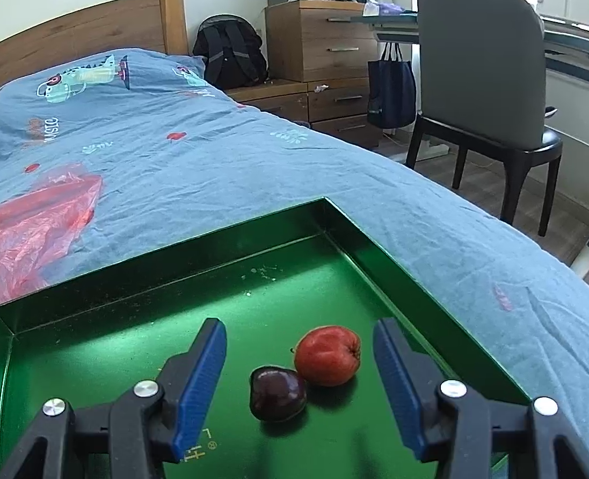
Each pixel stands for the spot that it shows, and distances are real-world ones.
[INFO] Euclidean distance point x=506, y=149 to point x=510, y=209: 7 in.
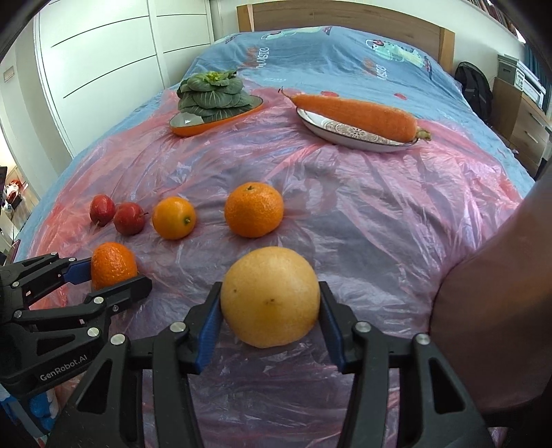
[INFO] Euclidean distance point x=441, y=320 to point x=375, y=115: 10 in.
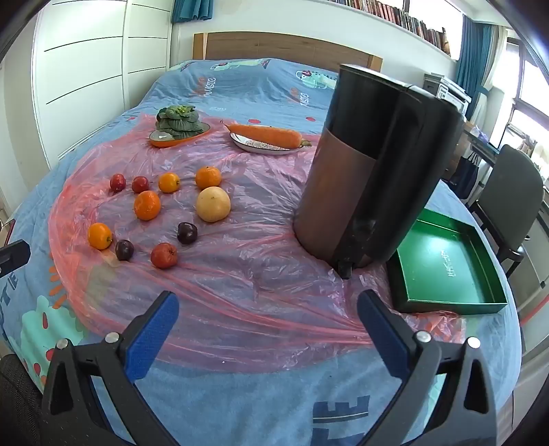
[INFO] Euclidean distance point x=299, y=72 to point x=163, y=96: 32 in.
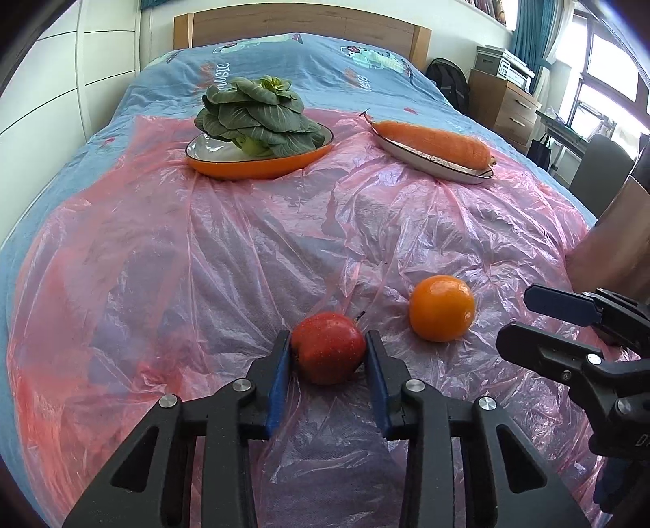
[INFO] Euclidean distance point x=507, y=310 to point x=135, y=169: 15 in.
